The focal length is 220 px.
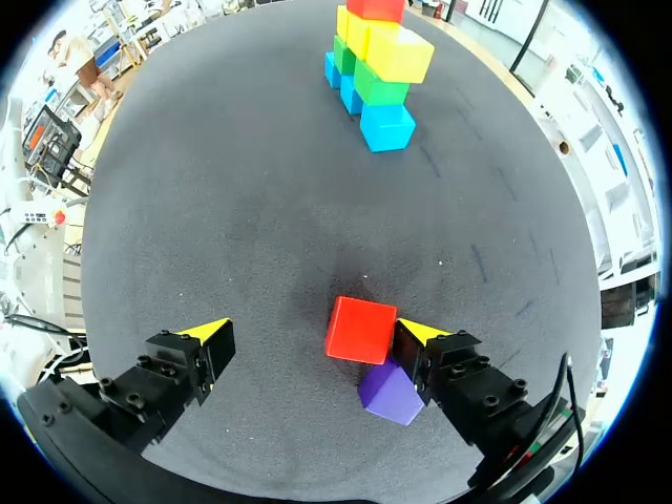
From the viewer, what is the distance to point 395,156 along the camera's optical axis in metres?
0.157

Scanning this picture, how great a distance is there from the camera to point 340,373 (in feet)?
0.396

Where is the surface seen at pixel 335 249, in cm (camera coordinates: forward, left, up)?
(14.0, -0.9, -0.3)

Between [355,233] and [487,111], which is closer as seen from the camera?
[355,233]

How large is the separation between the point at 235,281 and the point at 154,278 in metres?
0.075

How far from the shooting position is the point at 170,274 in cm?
13.8

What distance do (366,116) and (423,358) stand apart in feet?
0.509

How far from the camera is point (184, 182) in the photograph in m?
0.157

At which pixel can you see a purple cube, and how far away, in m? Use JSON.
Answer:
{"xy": [392, 391], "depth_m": 0.090}

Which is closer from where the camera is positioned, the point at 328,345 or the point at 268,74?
the point at 328,345

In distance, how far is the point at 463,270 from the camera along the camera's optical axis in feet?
0.440

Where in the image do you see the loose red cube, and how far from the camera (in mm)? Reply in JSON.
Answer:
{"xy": [359, 329], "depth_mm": 100}

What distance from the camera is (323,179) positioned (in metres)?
0.153

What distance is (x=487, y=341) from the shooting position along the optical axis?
12.0 cm

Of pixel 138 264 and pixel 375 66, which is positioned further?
pixel 138 264

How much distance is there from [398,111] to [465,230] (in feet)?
0.329

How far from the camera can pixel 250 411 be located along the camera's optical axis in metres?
0.114

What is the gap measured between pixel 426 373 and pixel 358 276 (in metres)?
0.077

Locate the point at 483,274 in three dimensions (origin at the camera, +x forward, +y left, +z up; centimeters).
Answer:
(13.3, -12.1, -2.2)
